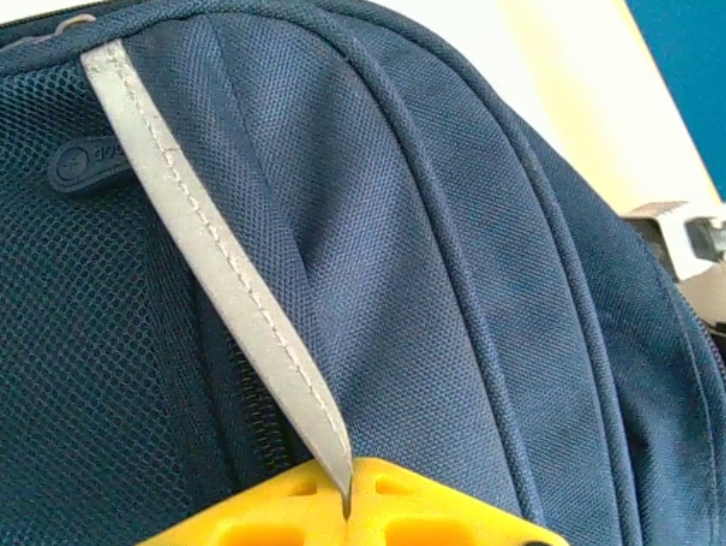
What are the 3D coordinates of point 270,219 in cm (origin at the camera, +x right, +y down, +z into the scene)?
(-1.6, -0.9, 9.8)

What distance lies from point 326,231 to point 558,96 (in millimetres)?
806

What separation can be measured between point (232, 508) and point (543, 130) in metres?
0.777

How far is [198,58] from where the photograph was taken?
10.6cm

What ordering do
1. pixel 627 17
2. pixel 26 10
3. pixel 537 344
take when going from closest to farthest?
1. pixel 537 344
2. pixel 26 10
3. pixel 627 17

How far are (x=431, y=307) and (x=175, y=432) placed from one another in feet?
0.180

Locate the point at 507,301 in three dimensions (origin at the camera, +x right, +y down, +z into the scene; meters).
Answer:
(0.033, 0.007, 0.128)

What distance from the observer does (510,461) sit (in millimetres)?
115

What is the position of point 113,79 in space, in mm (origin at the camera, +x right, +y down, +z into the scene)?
(-44, -34, 96)

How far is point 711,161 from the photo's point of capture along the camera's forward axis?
703mm

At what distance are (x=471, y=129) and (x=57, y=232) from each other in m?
0.095

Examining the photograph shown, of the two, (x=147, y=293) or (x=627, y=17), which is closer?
(x=147, y=293)

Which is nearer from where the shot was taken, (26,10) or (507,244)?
(507,244)

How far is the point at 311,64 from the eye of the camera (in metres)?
0.121

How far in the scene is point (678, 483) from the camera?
5.80 inches

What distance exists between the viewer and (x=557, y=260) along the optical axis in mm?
136

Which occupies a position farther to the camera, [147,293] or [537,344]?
[537,344]

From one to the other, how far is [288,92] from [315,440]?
0.073 metres

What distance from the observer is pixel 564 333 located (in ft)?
0.440

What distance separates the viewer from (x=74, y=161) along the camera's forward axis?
10.1 cm

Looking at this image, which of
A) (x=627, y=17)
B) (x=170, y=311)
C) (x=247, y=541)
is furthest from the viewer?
(x=627, y=17)

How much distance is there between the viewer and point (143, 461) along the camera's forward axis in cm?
9.5

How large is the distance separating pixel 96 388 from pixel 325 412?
0.045 metres
